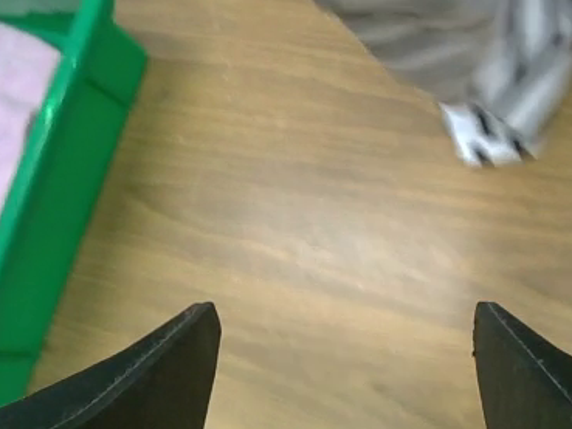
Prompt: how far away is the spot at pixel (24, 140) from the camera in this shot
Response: 15.0 inches

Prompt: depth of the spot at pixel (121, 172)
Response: 14.4 inches

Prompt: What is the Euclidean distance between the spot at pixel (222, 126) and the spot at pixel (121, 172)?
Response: 2.6 inches

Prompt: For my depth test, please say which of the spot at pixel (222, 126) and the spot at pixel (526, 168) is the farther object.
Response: the spot at pixel (222, 126)

